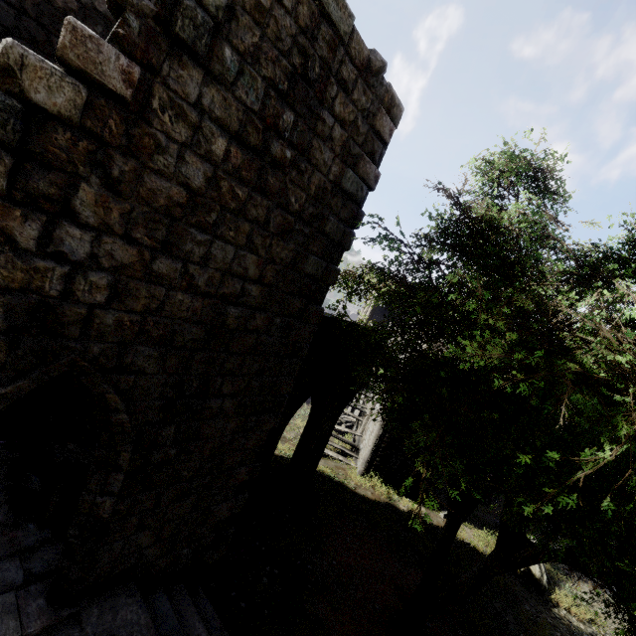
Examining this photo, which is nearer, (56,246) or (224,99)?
(56,246)

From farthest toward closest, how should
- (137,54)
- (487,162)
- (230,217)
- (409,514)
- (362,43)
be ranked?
(409,514), (487,162), (362,43), (230,217), (137,54)

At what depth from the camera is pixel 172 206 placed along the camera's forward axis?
3811 millimetres

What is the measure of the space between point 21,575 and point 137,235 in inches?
229

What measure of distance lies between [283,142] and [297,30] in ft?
4.30

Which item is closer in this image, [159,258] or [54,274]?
[54,274]

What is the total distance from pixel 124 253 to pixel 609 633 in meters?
17.8

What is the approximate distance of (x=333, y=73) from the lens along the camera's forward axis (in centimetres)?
476

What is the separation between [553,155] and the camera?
5.91 metres

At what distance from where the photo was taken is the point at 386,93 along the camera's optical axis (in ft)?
18.8

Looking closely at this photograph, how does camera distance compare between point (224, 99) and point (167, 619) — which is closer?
point (224, 99)

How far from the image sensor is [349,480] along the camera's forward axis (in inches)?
558

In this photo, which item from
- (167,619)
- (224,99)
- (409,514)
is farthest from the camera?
(409,514)

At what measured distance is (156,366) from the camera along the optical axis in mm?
4418

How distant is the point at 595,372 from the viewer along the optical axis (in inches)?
116

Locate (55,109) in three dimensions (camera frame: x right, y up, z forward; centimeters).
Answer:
(-229, 182, 278)

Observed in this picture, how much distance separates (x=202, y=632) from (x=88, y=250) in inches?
270

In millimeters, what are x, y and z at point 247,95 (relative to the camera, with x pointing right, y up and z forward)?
(-877, 2779, 3979)

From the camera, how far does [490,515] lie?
637 inches

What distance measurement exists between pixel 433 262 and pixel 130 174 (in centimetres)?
432

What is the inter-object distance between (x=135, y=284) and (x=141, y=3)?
8.92 ft

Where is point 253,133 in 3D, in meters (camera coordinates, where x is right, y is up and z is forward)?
(-0.85, 2.44, 4.21)

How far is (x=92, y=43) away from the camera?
2.80 m
